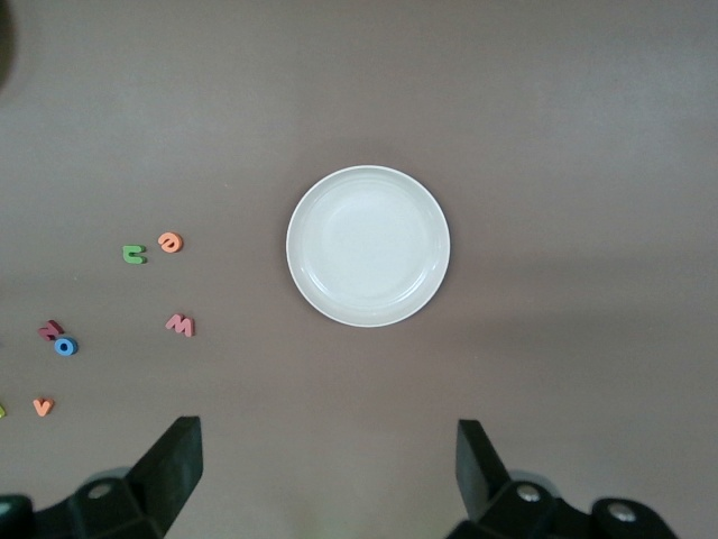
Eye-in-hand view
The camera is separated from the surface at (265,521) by 643 millimeters.
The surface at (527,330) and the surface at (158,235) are 493 millimeters apart.
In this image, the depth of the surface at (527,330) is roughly 567 millimeters.
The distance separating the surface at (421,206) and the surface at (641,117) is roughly 279 millimeters.
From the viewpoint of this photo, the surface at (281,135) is 523 millimeters away.
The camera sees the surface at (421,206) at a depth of 527 millimeters.
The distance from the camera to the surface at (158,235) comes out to 553 millimeters.
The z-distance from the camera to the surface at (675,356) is 569 millimeters.
